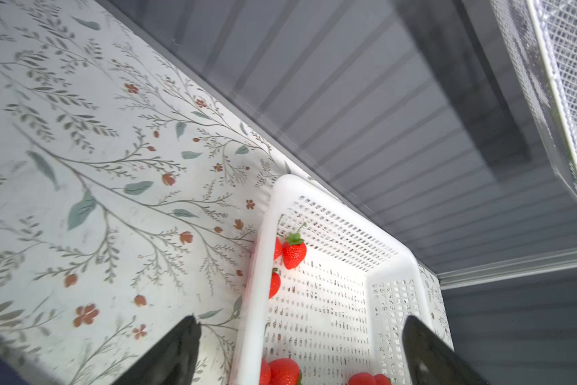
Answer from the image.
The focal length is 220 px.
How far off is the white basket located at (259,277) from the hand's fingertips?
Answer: ~11.4 cm
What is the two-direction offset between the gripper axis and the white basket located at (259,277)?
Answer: 3.6 cm left, then 6.2 cm down
